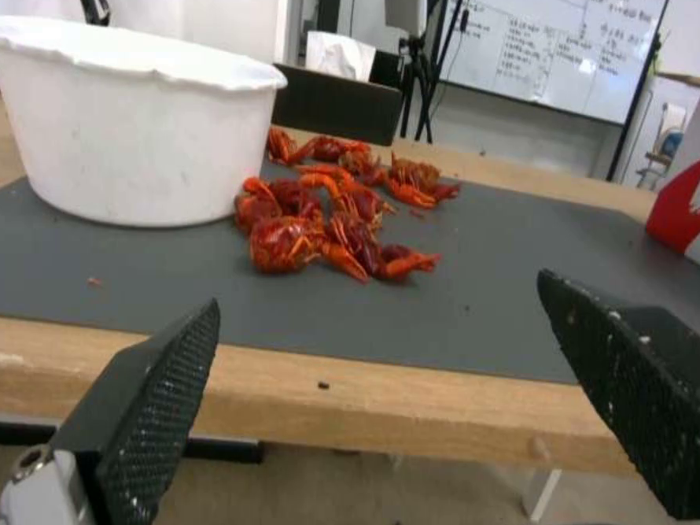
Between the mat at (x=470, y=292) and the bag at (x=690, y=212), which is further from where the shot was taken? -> The bag.
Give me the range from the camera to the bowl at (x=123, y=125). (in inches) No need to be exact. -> Approximately 10 inches.
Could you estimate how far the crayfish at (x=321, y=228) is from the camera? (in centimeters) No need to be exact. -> Roughly 28 centimeters from the viewpoint.
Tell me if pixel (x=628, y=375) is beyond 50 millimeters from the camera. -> yes
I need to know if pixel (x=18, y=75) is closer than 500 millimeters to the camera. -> yes
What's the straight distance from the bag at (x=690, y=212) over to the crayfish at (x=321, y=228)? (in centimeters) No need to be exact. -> It comes to 52 centimeters.
